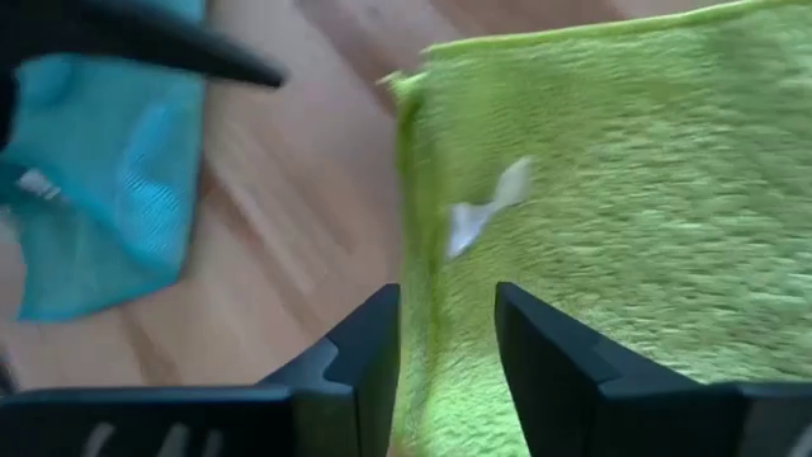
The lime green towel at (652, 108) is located 100mm from the end effector's fingertips.
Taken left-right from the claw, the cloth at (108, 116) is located 174mm left.
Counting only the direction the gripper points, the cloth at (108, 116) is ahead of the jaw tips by 130mm.
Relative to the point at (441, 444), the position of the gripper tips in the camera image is higher.
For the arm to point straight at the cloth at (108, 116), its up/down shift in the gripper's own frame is 36mm up.
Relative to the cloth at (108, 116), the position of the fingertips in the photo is lower.
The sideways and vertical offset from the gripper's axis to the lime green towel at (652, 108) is 73mm right and 45mm up.
